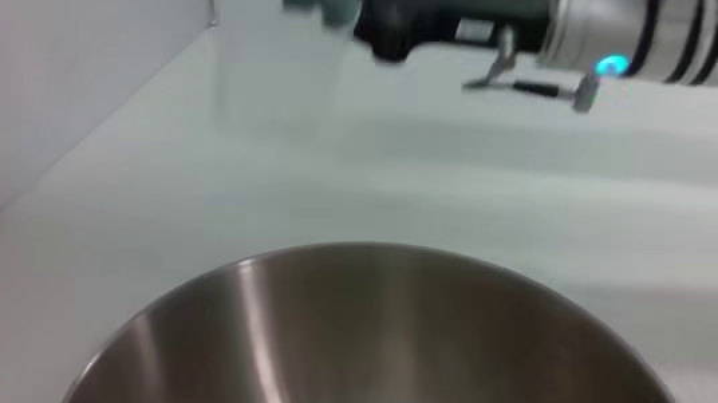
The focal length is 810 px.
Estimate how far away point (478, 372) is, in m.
0.368
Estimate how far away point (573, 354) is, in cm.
33.5
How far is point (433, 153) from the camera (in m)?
0.621
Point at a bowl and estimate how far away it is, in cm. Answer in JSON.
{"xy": [445, 344], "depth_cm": 37.6}
